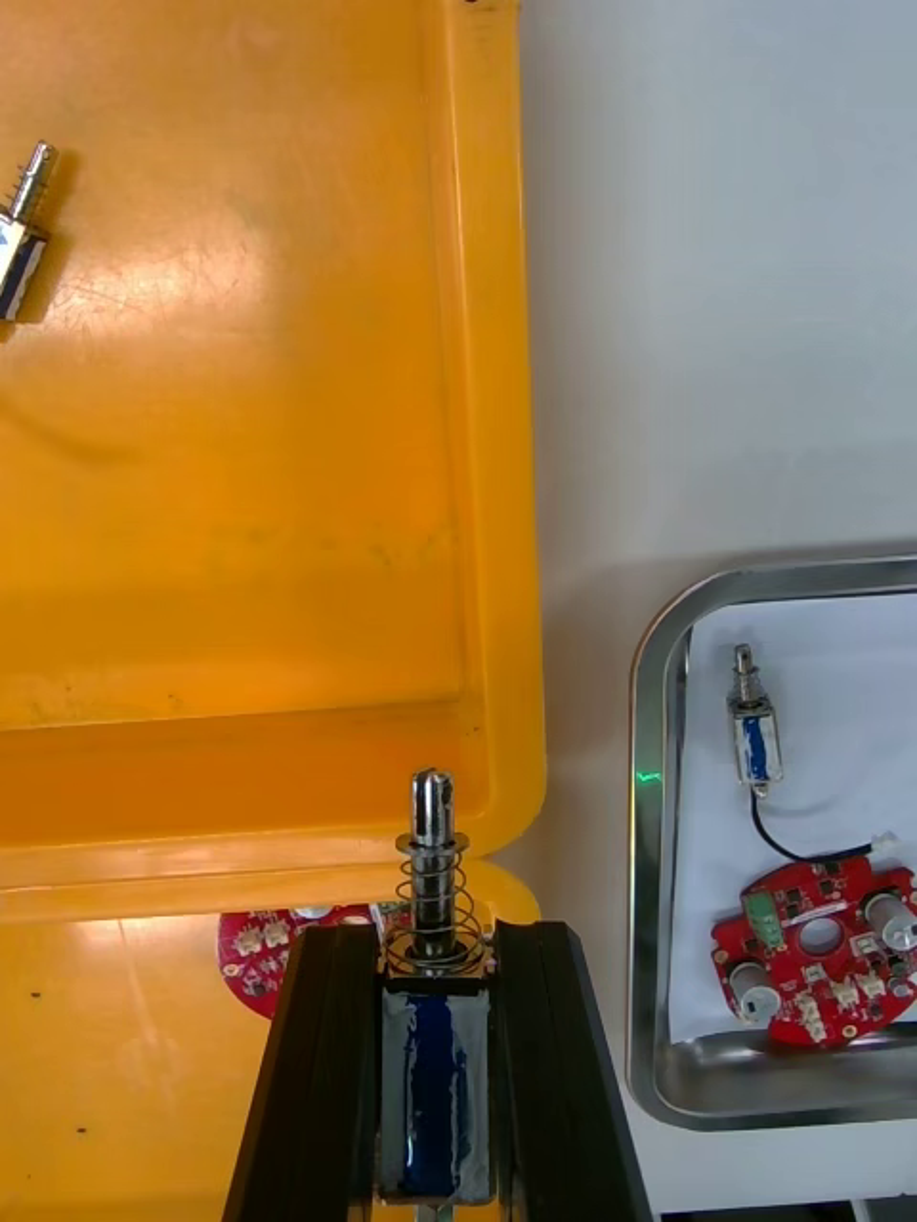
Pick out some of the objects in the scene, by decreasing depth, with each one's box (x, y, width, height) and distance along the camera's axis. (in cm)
- orange plastic tray: [0, 863, 537, 359], 34.0 cm
- silver metal tray: [627, 556, 290, 574], 32.9 cm
- red circuit board: [713, 855, 204, 193], 31.6 cm
- red circuit board: [218, 905, 155, 113], 29.9 cm
- orange plastic tray: [0, 0, 544, 920], 26.3 cm

